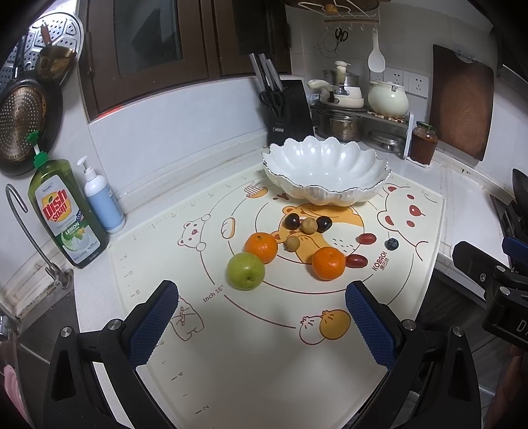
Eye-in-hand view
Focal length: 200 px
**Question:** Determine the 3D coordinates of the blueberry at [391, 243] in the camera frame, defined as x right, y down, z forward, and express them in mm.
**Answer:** (209, 31, 278)

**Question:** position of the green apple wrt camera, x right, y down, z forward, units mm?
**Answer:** (-18, 55, 239)

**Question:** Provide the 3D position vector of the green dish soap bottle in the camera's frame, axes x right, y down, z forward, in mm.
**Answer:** (-348, 18, 293)

